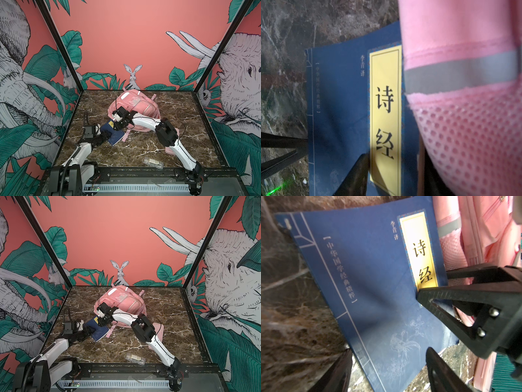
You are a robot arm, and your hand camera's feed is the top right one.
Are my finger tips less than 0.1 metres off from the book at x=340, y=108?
yes
